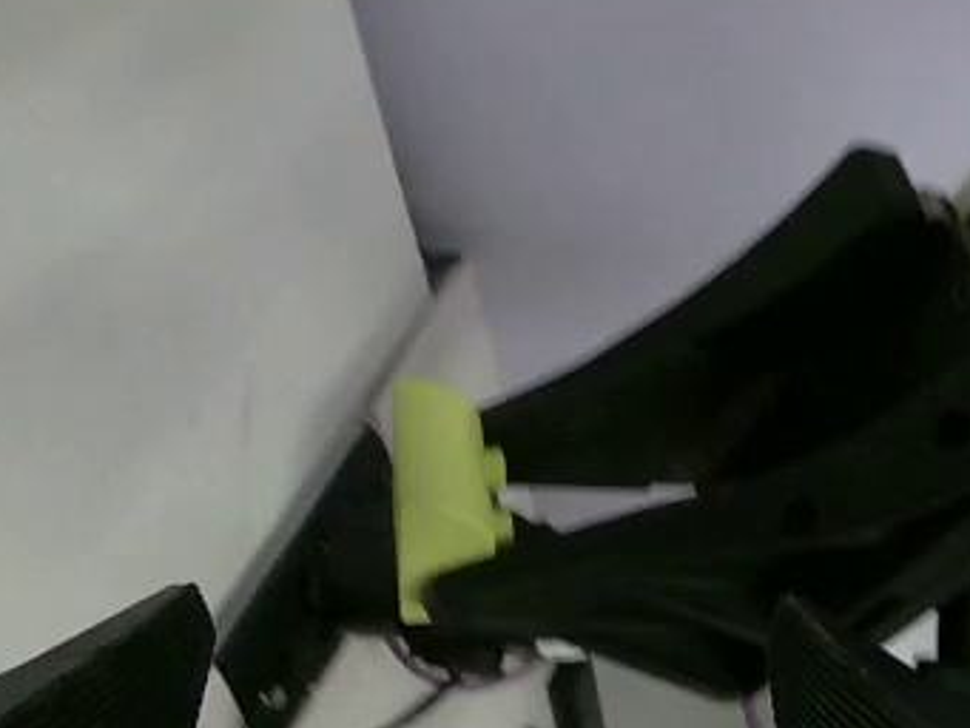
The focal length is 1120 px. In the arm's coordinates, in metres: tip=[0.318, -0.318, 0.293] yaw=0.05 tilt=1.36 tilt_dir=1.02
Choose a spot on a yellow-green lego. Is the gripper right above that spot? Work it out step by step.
Yellow-green lego: at (445, 493)
Spot straight below the gripper: left of the image
Offset right in the image: about 0.065 m
Offset up in the image: about 0.018 m
Image right, in the arm's axes = (cos(yaw), sin(yaw)) = (cos(0.05), sin(0.05)) = (0.999, 0.050)
Image up, in the arm's axes = (-sin(yaw), cos(yaw)) = (-0.050, 0.999)
Move = offset right * image right + offset up * image up = 0.065 * (0.999, 0.050) + 0.018 * (-0.050, 0.999) = (0.064, 0.021) m
Goal = tip + move = (0.318, -0.318) + (0.064, 0.021) = (0.382, -0.297) m
Length of the move = sqrt(0.064^2 + 0.021^2) = 0.067 m
Lined up (within 0.02 m)? 0.067 >= 0.02, so no
